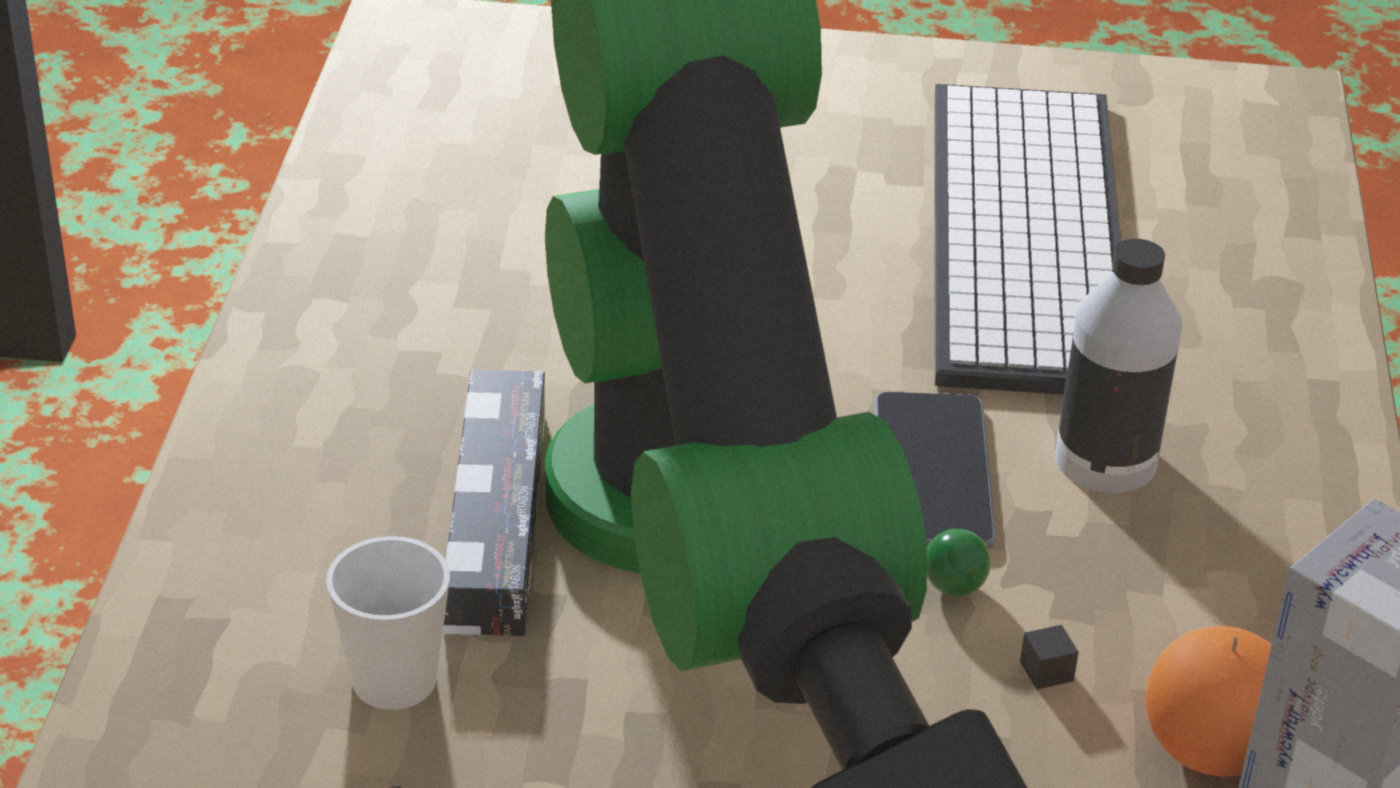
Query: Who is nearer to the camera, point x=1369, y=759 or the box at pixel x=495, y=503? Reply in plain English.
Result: Between the box at pixel x=495, y=503 and point x=1369, y=759, the nearer to the camera turns out to be point x=1369, y=759.
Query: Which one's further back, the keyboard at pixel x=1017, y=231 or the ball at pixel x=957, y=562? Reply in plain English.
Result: Between the keyboard at pixel x=1017, y=231 and the ball at pixel x=957, y=562, the one lying at greater depth is the keyboard.
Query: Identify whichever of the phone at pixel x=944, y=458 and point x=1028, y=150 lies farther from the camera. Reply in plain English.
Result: Comparing the phone at pixel x=944, y=458 with point x=1028, y=150, the object at greater depth is point x=1028, y=150.
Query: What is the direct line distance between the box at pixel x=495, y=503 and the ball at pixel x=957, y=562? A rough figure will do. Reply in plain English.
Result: The distance from the box at pixel x=495, y=503 to the ball at pixel x=957, y=562 is 1 ft.
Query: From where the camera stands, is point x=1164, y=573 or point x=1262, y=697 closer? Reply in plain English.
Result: Between point x=1164, y=573 and point x=1262, y=697, the one closer to the camera is point x=1262, y=697.
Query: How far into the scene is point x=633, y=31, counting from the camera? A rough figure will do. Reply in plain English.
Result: The distance from the camera to point x=633, y=31 comes out to 4 ft.
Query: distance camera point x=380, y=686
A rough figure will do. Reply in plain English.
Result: The distance from the camera to point x=380, y=686 is 5 ft.
